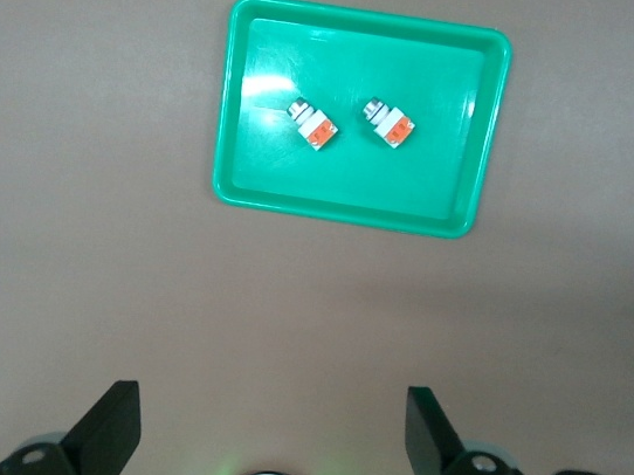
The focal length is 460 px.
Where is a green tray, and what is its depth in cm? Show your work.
Pixel: (336, 57)
Opposite edges: (222, 96), (492, 137)
Size in the image = sqrt((492 - 222)^2 + (137 - 96)^2) = 273 px
Real size ≈ 33.4 cm
Distance from the camera = focal length * real size / size in the image = 460 * 33.4 / 273 = 56.3 cm
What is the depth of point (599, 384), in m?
0.641
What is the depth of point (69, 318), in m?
0.653
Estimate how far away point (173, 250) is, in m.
0.625
